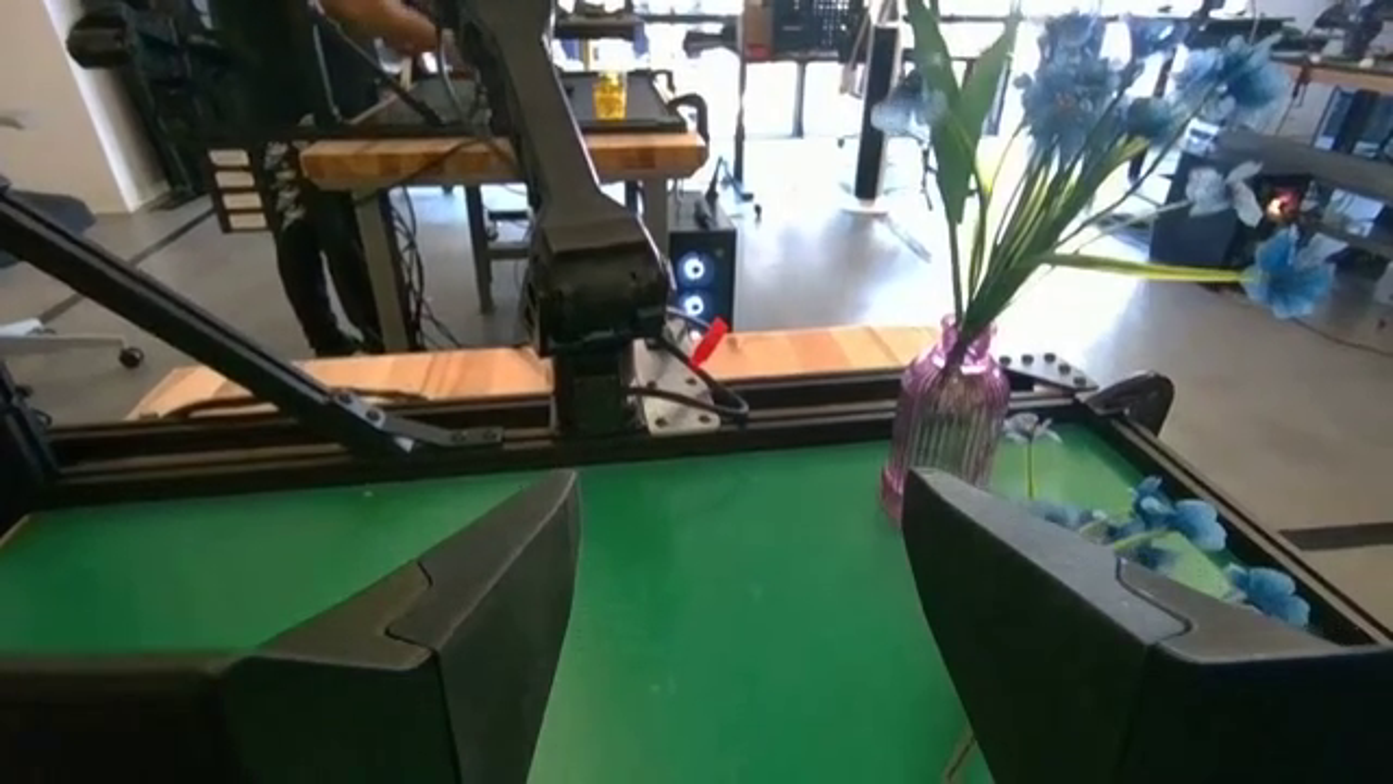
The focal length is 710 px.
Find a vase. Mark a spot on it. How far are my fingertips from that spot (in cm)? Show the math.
Where the fingertips would meet: pixel (761, 505), depth ~ 10.9 cm
Vase: pixel (954, 390), depth ~ 39.1 cm
Ahead = object depth - fingertip depth = 39.1 - 10.9 = 28.2 cm
Right of the fingertips ~ 13.4 cm
Down from the fingertips ~ -1.5 cm
Total distance = sqrt(ahead**2 + right**2 + down**2) = sqrt(28.2**2 + 13.4**2 + (-1.5)**2) = 31.3 cm
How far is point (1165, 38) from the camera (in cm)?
29.8
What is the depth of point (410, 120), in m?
1.47
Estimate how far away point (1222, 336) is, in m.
2.52
